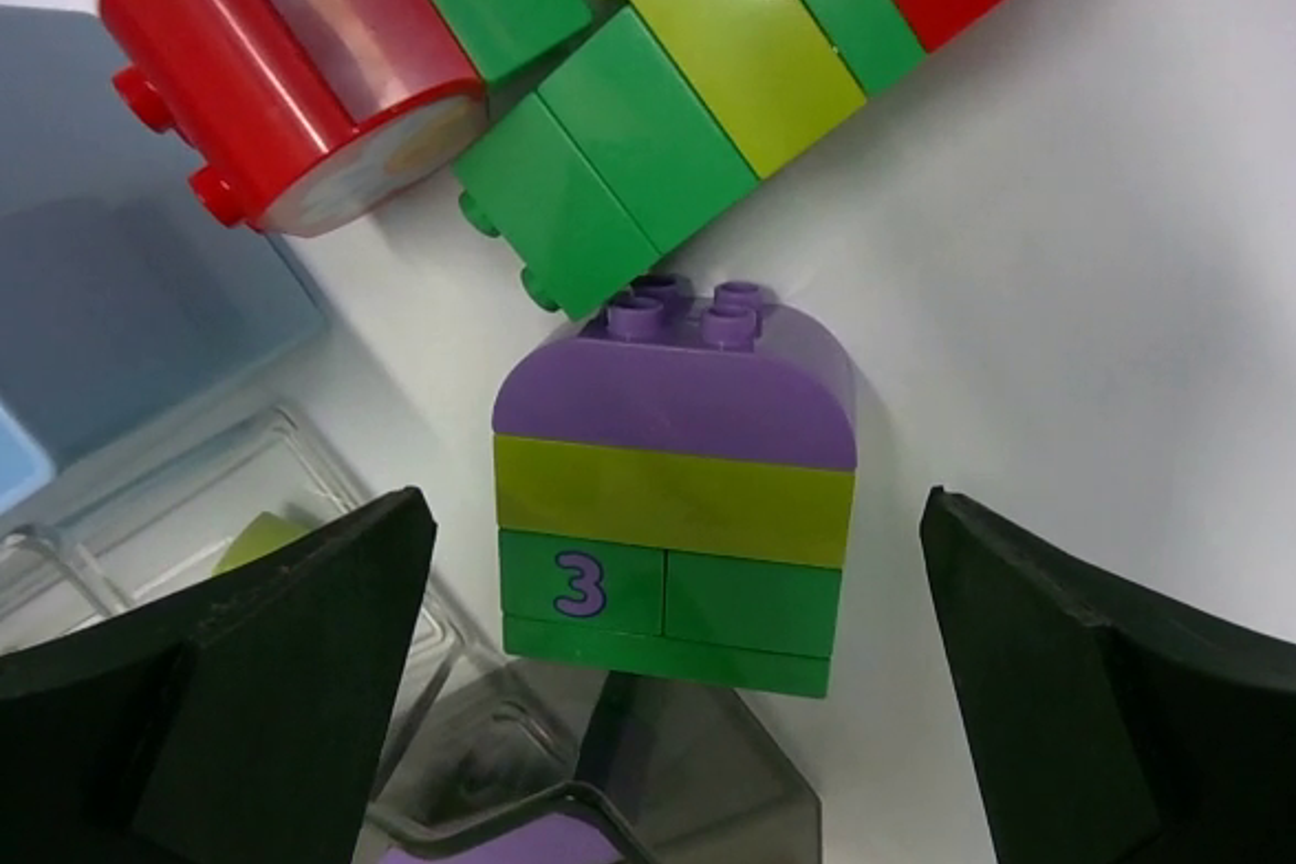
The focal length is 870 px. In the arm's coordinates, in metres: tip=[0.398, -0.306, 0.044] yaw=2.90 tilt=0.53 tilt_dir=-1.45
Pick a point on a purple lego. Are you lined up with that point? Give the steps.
Purple lego: at (737, 378)
Spot straight below the gripper: (677, 506)
Gap right in the image ~ 0.010 m
Gap up in the image ~ 0.024 m
Image right, in the arm's axes = (cos(yaw), sin(yaw)) = (cos(2.90), sin(2.90)) = (-0.971, 0.239)
Image up, in the arm's axes = (-sin(yaw), cos(yaw)) = (-0.239, -0.971)
Move = gap right * image right + gap up * image up = 0.010 * (-0.971, 0.239) + 0.024 * (-0.239, -0.971) = (-0.015, -0.021) m
Target = tip + move = (0.398, -0.306) + (-0.015, -0.021) = (0.383, -0.327) m
Length of the move = sqrt((-0.015)**2 + (-0.021)**2) = 0.026 m
Lined up (within 0.02 m)? 0.026 >= 0.02, so no
